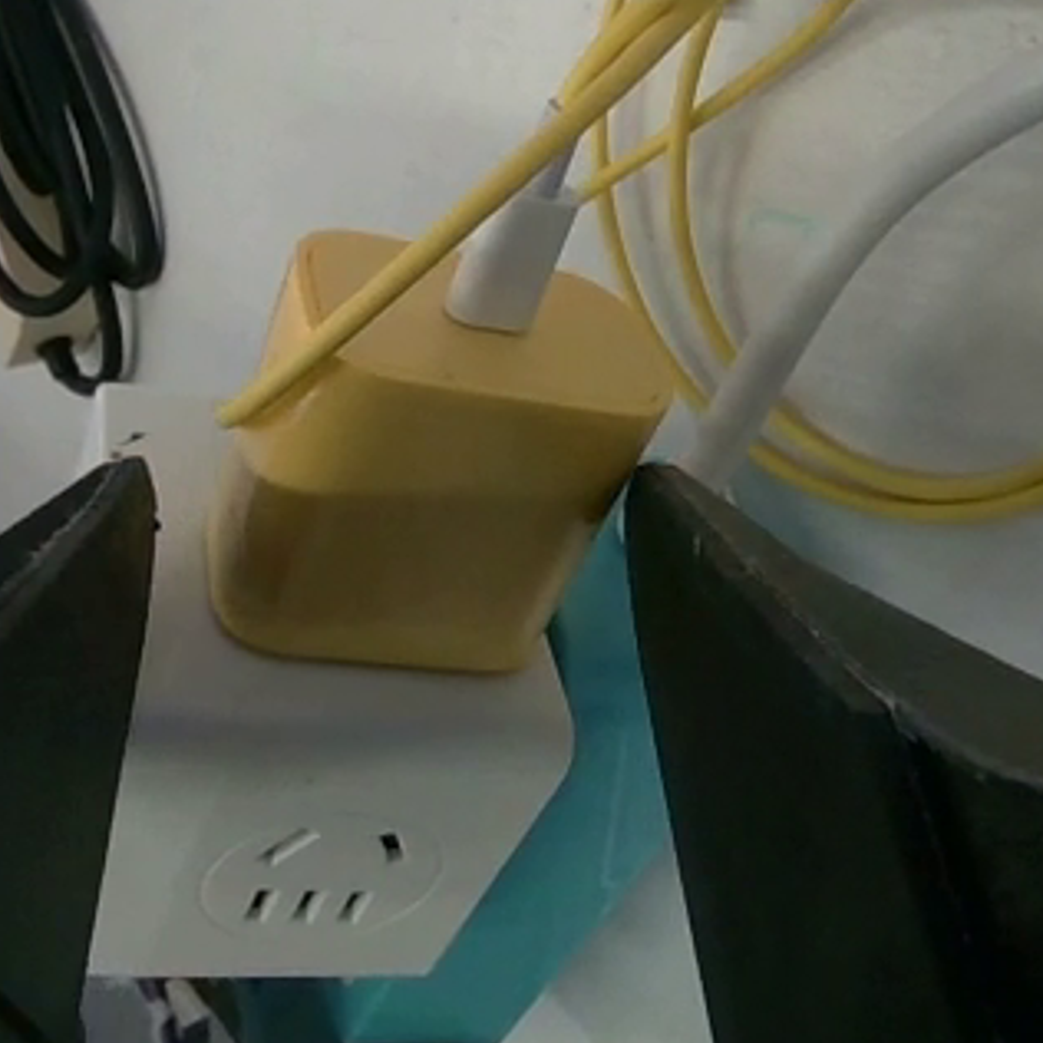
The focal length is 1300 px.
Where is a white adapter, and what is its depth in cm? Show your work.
Position in the image: (318, 816)
Edges: (139, 683), (555, 677)
Size in the image = √((555 - 139)² + (683 - 677)²) = 416 px
Actual size ≈ 4.9 cm
Distance = focal length × actual size / size in the image = 1300 × 4.9 / 416 = 15.3 cm
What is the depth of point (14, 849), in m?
0.099
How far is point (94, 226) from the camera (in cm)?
40.2
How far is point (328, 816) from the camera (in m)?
0.152
